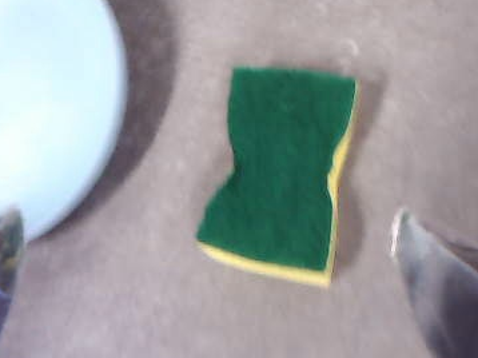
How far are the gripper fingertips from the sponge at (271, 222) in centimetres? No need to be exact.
About 16 centimeters straight-line.
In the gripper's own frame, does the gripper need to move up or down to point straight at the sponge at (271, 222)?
It's down.
